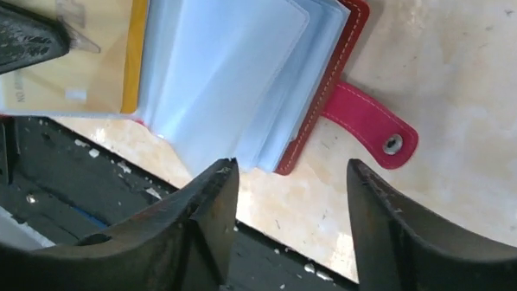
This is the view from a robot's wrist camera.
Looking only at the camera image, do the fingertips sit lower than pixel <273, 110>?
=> Yes.
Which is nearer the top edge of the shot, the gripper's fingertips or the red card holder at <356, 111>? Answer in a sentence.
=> The red card holder at <356, 111> is nearer the top of the shot than the gripper's fingertips.
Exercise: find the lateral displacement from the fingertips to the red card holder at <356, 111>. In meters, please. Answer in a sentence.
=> Compared with the fingertips, the red card holder at <356, 111> sits off to the side by 0.031 m right.
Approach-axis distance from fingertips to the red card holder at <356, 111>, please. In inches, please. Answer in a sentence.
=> In the pointing direction, the distance still to close between the jaws and the red card holder at <356, 111> is 1.3 in.
